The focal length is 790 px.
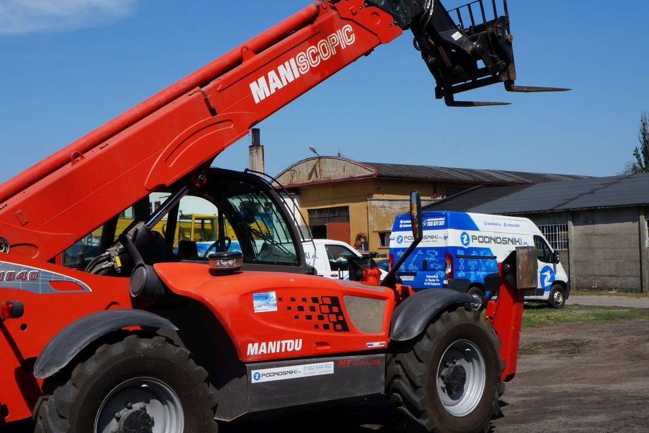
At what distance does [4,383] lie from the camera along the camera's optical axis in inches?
208

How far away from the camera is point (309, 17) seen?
7242 mm

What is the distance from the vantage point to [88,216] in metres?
5.85

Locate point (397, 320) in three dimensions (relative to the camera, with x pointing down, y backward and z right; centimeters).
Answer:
(91, -692, 64)

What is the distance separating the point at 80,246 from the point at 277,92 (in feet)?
6.95

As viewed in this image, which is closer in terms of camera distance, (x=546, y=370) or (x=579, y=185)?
(x=546, y=370)

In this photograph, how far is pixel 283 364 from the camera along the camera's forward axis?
600cm

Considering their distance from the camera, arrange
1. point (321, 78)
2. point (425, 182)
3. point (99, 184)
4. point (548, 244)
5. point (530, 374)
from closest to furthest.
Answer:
1. point (99, 184)
2. point (321, 78)
3. point (530, 374)
4. point (548, 244)
5. point (425, 182)

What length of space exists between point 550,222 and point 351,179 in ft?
35.8

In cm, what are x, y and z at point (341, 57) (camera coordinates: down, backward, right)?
(-147, -733, 16)

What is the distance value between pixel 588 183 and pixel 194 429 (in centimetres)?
3125

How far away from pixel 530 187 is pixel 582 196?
5.47m

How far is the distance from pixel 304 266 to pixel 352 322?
663 millimetres

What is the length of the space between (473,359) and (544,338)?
8.28m

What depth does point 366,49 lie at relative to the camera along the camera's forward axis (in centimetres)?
752

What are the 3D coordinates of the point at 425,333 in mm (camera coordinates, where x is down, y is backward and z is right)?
(1037, -6978, 887)

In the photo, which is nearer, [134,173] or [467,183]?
[134,173]

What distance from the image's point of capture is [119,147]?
5990 millimetres

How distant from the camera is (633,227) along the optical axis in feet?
92.7

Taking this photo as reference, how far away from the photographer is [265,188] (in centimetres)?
695

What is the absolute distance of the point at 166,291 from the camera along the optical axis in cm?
578

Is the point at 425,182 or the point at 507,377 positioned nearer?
the point at 507,377

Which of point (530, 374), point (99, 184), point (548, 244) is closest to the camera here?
point (99, 184)
